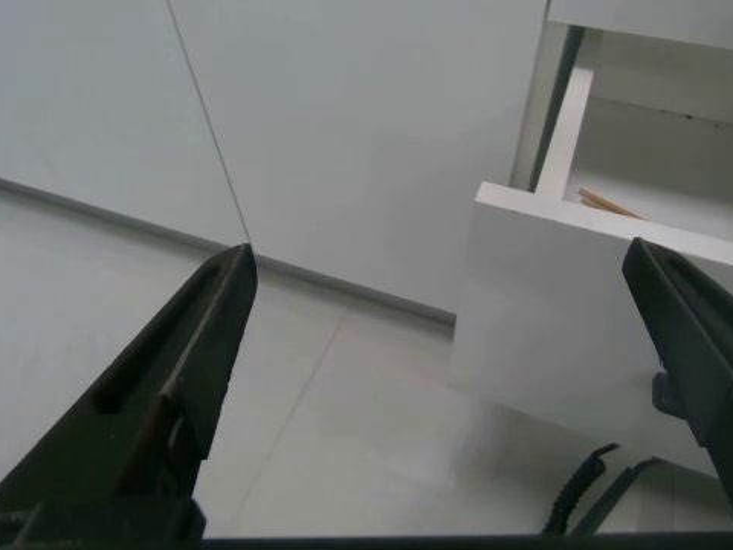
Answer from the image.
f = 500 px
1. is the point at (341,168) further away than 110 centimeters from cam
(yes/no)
no
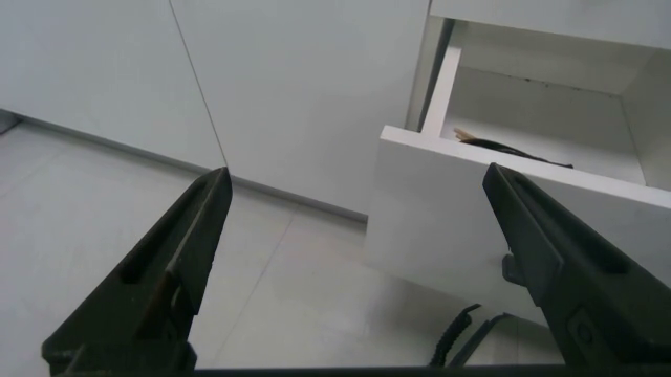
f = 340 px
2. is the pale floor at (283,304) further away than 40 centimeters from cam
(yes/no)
yes
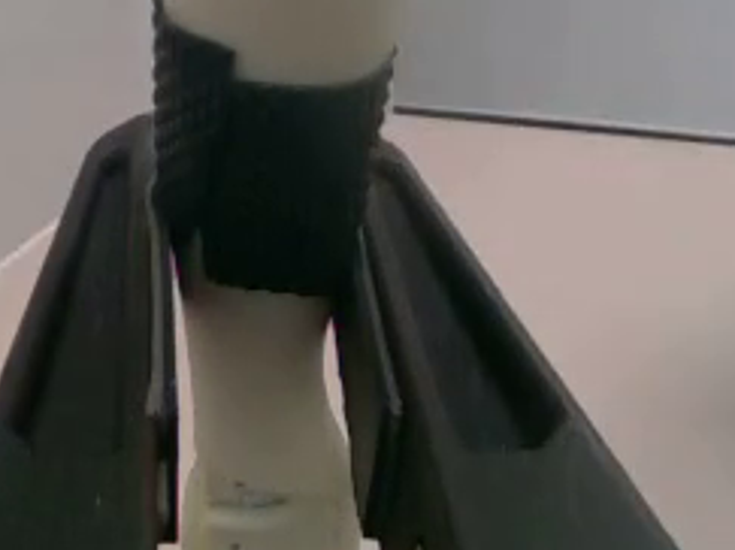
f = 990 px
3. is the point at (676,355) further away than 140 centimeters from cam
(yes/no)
no
